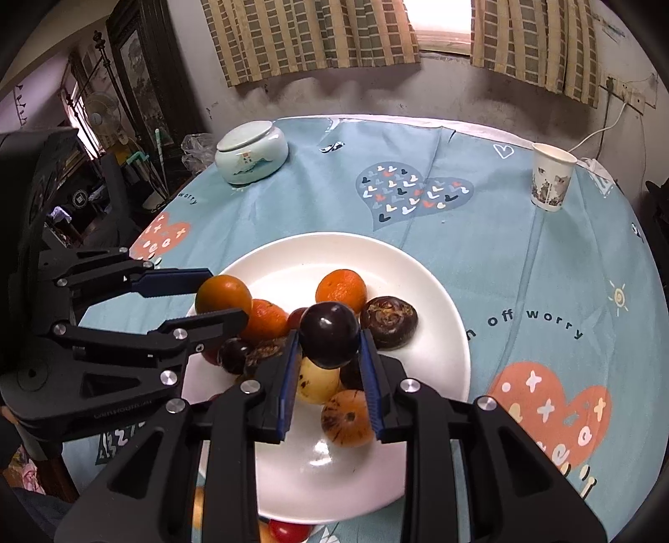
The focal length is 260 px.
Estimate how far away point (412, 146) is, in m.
0.392
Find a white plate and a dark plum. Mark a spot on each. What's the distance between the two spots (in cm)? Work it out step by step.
White plate: pixel (310, 481), depth ≈ 14.4 cm
Dark plum: pixel (328, 331), depth ≈ 10.3 cm
Difference across the image ≈ 13.3 cm
Depth difference = 14.4 − 10.3 = 4.1 cm
Total distance = √(difference across the image² + depth difference²) = √(13.3² + 4.1²) = 13.9 cm
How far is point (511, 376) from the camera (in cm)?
16.2
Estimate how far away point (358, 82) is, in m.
0.814
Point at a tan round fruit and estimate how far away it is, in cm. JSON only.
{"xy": [345, 417], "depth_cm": 14.4}
